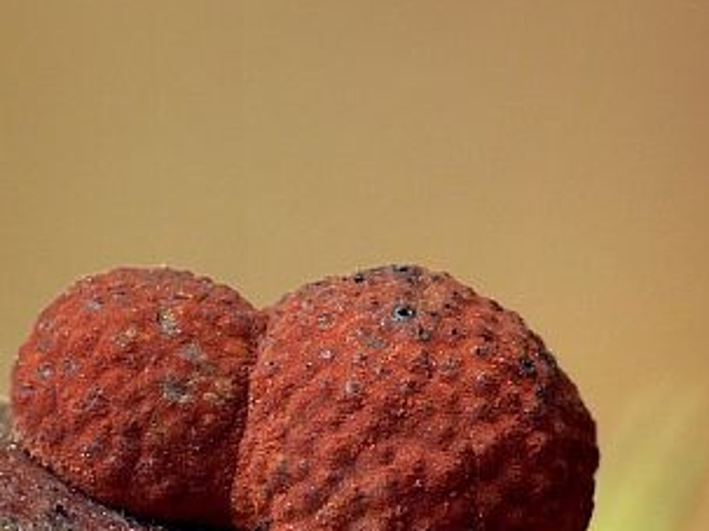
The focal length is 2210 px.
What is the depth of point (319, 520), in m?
0.05
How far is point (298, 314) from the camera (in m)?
0.05
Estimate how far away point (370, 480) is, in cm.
4.8
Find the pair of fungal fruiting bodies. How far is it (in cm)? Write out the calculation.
Pixel: (321, 431)
Edges: (17, 356), (588, 497)
Apparent size = √((588 - 17)² + (497 - 356)²) = 588 px
Physical size ≈ 1.3 cm
Depth = focal length · physical size / apparent size = 2210 · 1.3 / 588 = 4.9 cm
